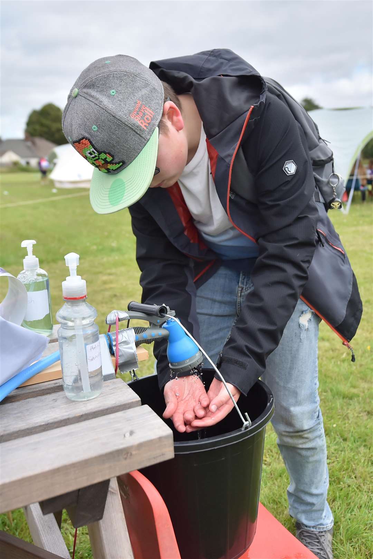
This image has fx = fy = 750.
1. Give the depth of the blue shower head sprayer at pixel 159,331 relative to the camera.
1213 millimetres or so.
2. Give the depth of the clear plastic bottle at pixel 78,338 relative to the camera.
1062 millimetres or so.
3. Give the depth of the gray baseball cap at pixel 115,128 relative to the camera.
1194 millimetres or so.
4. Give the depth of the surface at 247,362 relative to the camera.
1249 millimetres or so.
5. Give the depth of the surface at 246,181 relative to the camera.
1325 millimetres or so.
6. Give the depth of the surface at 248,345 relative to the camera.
1260 millimetres or so.
